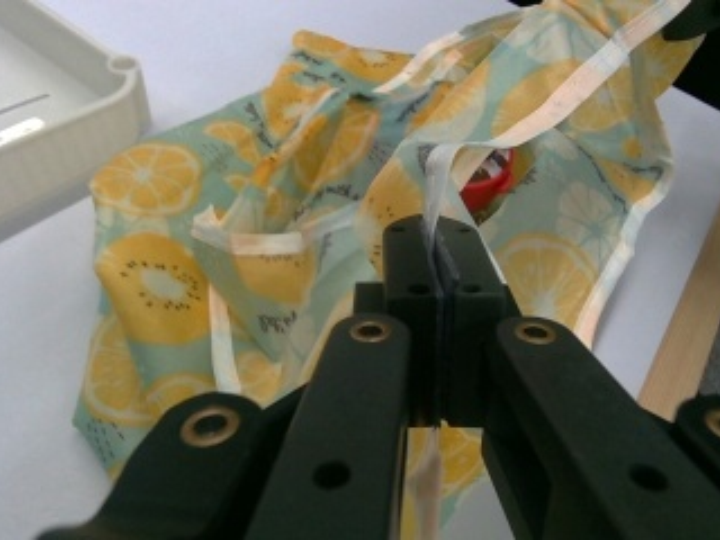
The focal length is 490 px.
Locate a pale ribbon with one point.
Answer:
[433, 187]

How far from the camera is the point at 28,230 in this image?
0.243m

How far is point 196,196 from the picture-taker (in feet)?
0.715

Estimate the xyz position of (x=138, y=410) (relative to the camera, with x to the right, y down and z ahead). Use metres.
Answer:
(-0.080, 0.051, 0.182)

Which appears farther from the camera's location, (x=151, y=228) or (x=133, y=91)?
(x=133, y=91)

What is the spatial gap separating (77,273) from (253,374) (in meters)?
0.104

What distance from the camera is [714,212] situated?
0.336 m

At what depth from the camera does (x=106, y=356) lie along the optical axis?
19.3cm

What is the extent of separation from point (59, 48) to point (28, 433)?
8.93 inches

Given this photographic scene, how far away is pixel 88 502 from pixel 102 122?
176mm

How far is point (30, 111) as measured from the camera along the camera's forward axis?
0.288m

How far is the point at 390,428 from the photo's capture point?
0.055 meters

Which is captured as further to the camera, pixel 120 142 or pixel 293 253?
pixel 120 142

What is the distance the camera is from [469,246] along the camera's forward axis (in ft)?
0.319

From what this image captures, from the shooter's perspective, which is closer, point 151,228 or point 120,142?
point 151,228

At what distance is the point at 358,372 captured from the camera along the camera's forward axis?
0.065m

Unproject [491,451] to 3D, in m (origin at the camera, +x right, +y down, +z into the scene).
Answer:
(0.022, 0.030, 0.078)
